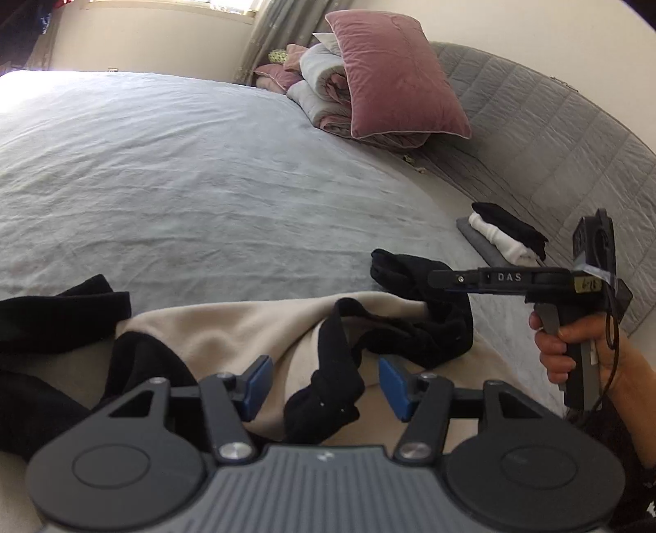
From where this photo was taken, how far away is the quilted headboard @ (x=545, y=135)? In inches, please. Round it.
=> The depth is 31 inches.
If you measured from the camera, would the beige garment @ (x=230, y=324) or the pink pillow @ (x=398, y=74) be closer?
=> the beige garment
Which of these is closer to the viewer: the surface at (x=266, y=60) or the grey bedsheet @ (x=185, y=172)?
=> That would be the grey bedsheet @ (x=185, y=172).
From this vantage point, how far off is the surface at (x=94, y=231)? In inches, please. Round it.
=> 10 inches.
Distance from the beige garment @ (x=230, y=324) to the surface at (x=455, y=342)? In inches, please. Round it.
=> Best guess: 9 inches.
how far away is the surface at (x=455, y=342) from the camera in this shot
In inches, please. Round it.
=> Roughly 12 inches.
